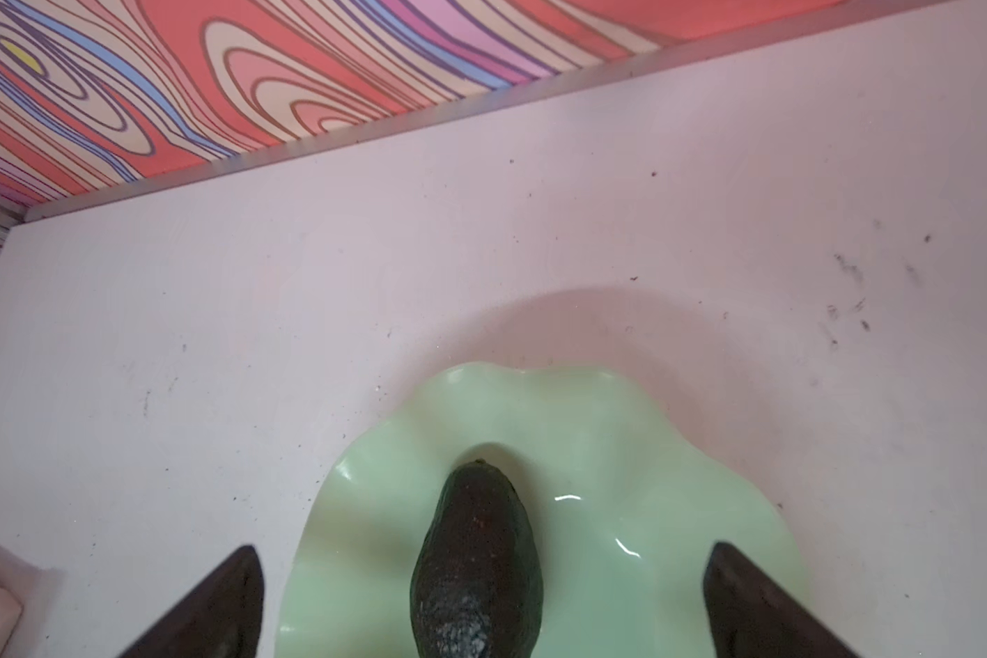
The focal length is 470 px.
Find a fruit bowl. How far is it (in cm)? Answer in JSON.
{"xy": [630, 503], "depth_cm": 23.0}
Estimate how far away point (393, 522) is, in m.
0.252
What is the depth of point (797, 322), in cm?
25.1
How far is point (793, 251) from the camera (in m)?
0.264
